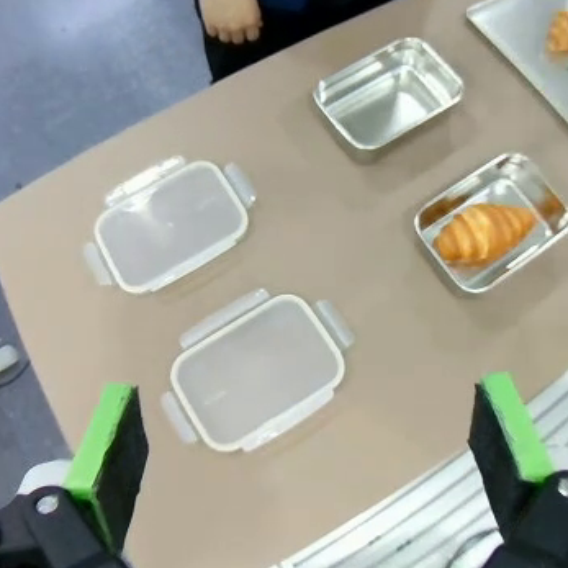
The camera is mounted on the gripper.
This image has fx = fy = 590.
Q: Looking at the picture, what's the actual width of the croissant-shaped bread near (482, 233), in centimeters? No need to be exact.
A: It measures about 7 cm.
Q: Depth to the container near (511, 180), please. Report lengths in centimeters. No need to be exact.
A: The camera is 76 cm from the container near (511, 180).
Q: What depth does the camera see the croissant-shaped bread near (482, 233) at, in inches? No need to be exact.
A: That's 28 in.
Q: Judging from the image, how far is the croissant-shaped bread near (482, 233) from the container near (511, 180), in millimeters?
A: It's about 109 mm.
